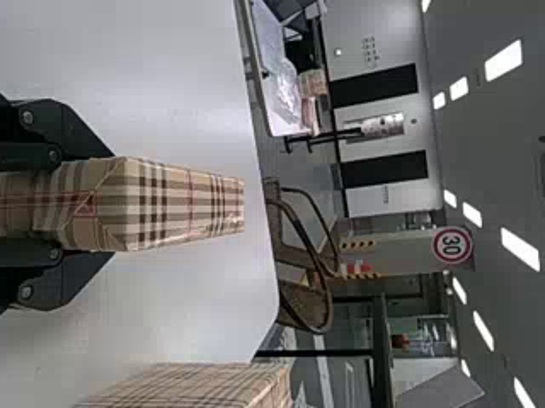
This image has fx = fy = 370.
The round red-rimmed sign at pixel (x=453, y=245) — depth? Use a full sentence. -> From the lens, the round red-rimmed sign at pixel (x=453, y=245) is about 446.0 cm away.
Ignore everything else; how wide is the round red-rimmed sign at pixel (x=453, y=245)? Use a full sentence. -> Edge to edge, the round red-rimmed sign at pixel (x=453, y=245) spans 44.6 cm.
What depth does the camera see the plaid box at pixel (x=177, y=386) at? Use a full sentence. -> Looking through the camera, the plaid box at pixel (x=177, y=386) is about 22.9 cm away.
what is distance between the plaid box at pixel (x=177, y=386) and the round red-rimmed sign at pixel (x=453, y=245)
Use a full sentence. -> The real-world distance between the plaid box at pixel (x=177, y=386) and the round red-rimmed sign at pixel (x=453, y=245) is approximately 485.4 cm.
